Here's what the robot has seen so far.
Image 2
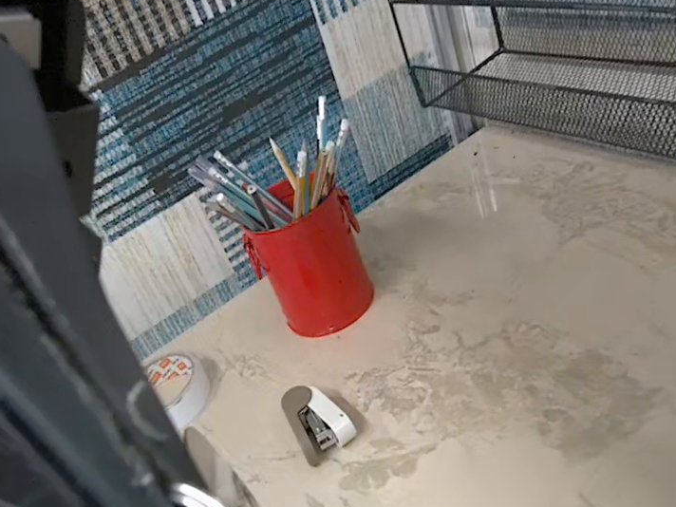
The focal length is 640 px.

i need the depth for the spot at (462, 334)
54cm
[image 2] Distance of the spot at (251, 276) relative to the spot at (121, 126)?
23cm
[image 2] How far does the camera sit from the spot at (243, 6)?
71cm
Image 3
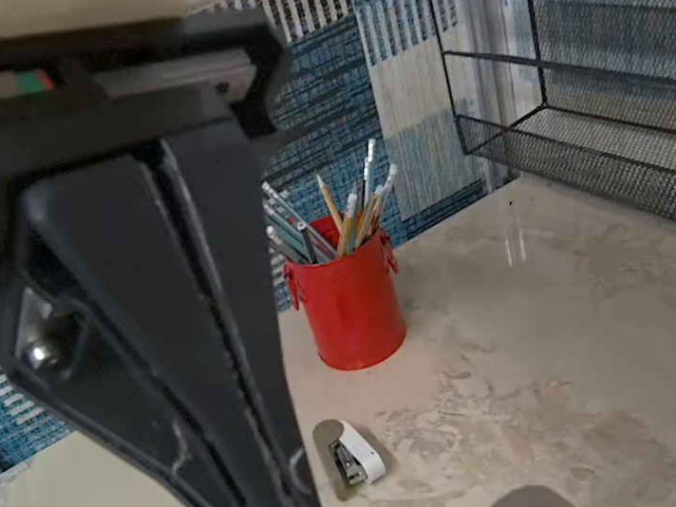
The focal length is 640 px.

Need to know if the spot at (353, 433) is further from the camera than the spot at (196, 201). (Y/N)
Y
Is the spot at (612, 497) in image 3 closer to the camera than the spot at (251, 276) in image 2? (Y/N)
Y
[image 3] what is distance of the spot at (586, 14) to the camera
69cm
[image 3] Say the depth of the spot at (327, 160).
79cm
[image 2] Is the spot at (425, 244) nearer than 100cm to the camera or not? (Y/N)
Y
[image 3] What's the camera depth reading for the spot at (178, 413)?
12cm
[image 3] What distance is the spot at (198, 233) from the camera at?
12cm
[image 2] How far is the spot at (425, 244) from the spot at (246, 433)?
26cm
